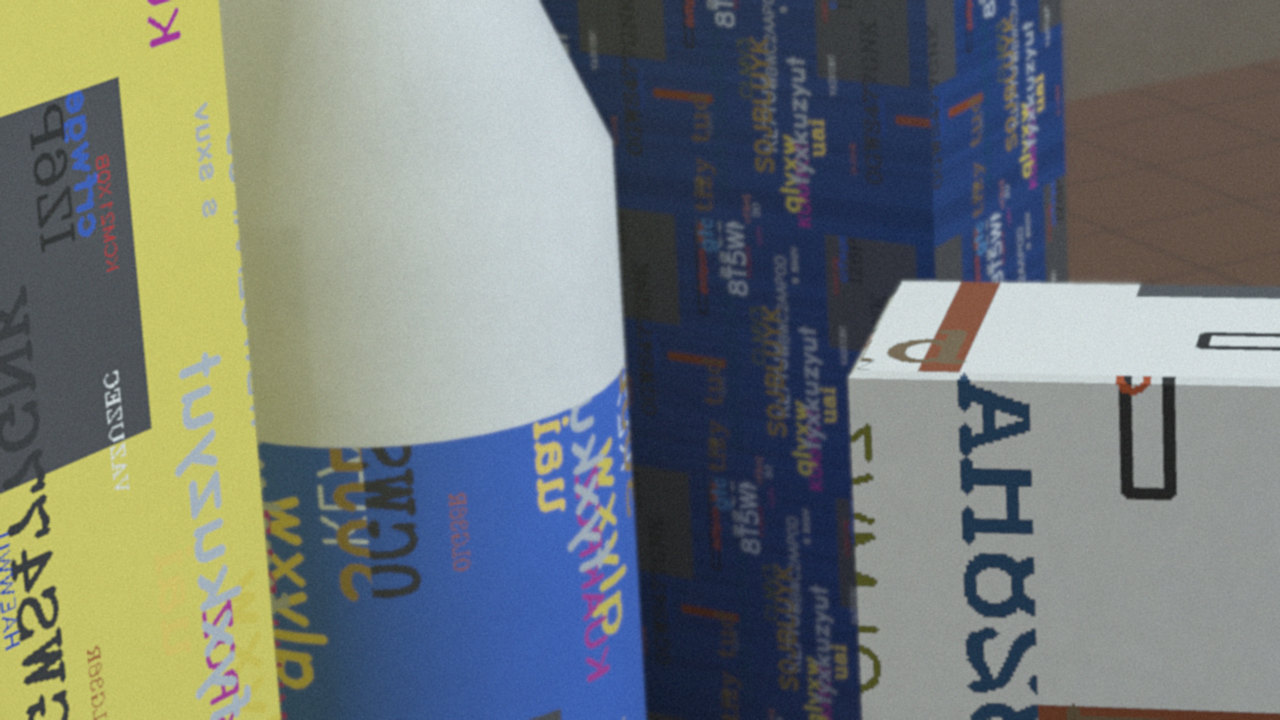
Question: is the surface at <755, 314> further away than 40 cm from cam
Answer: yep

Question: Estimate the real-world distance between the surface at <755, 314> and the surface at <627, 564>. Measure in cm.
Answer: 9.1 cm

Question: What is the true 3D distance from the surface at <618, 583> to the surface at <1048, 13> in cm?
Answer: 15.0 cm

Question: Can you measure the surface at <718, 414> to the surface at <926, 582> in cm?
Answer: 23.2 cm

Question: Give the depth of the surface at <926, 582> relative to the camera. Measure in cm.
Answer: 58.0 cm

